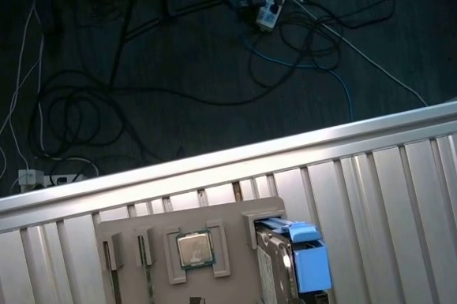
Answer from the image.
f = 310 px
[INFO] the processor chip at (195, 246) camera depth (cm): 33
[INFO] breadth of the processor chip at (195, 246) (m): 0.03
